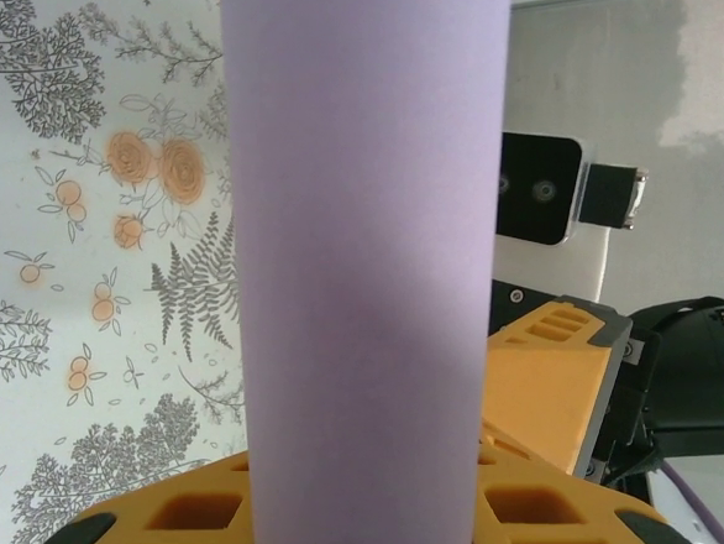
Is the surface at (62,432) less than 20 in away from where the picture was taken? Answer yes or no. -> yes
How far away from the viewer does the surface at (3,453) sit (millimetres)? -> 203
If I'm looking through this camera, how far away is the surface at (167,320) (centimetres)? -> 29.1
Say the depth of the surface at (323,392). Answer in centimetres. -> 4.8
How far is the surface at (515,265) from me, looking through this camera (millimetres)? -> 209
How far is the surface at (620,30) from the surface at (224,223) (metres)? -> 0.660
